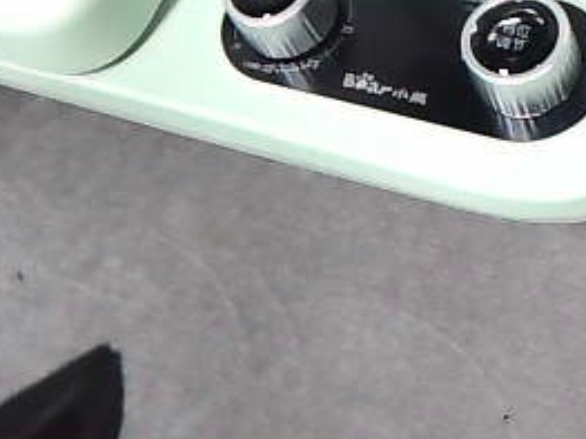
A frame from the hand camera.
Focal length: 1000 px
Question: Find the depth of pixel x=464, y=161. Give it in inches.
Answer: around 11.8 in

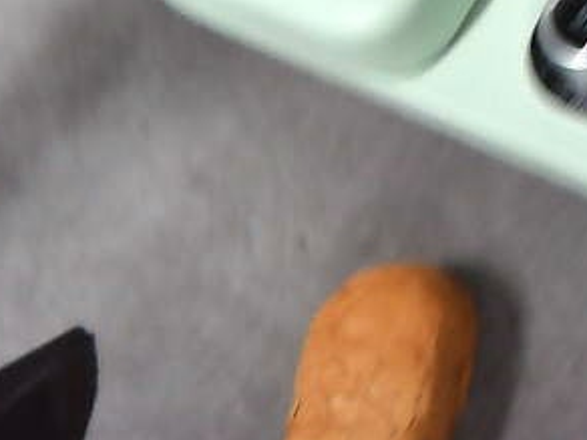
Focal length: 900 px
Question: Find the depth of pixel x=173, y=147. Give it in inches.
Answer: around 17.1 in

